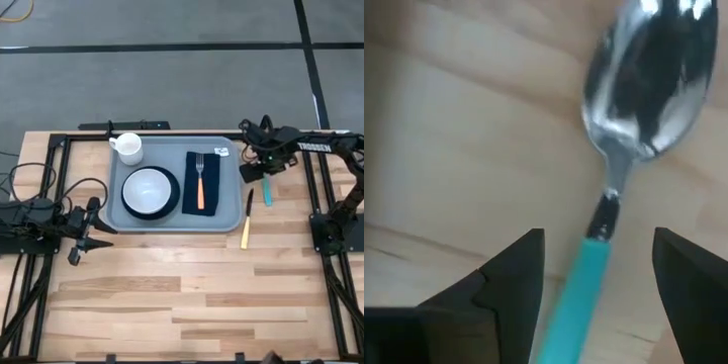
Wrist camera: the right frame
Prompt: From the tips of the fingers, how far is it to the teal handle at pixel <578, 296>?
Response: 0.036 m

